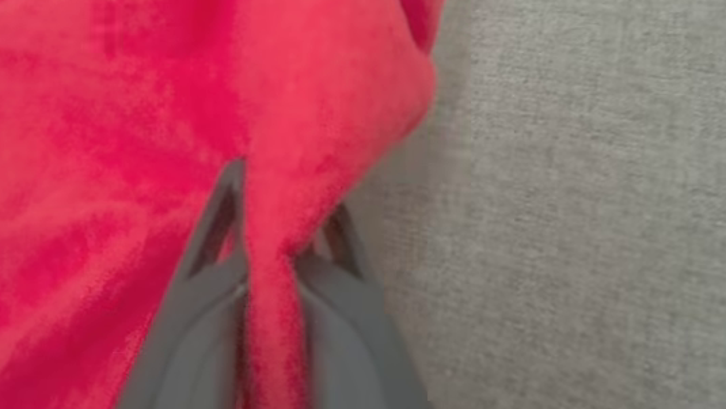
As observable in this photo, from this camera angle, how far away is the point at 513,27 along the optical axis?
0.452 feet

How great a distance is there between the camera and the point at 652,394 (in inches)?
4.22

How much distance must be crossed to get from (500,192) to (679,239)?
0.029m

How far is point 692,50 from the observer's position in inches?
5.19

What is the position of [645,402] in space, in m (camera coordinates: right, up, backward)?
(0.041, -0.028, -0.107)

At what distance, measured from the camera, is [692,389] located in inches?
4.21

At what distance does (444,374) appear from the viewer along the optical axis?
0.362ft

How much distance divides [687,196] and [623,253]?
0.052 ft

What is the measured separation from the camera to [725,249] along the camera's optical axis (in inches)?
4.53

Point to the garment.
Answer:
(38, 93)

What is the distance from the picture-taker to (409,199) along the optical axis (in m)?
0.123

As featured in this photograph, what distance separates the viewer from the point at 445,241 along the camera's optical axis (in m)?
0.119

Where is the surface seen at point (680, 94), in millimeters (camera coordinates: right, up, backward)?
(58, 21, -128)
